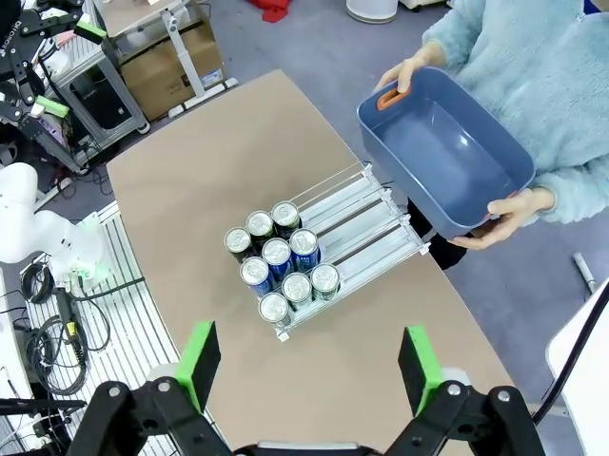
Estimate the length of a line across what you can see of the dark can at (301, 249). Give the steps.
Actual span ≈ 4.8 cm
Endpoints: (292, 252), (318, 246)
Span in the image = √((318 − 292)² + (252 − 246)²) = 27 px
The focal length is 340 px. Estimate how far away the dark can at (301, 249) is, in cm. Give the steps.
Distance from the camera = focal length × actual span / span in the image = 340 × 4.8 / 27 = 60.4 cm
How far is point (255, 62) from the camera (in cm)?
209.8
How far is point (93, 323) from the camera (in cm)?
85.8
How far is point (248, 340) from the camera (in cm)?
70.1
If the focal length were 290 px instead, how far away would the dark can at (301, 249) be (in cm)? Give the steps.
Distance from the camera = focal length × actual span / span in the image = 290 × 4.8 / 27 = 51.6 cm
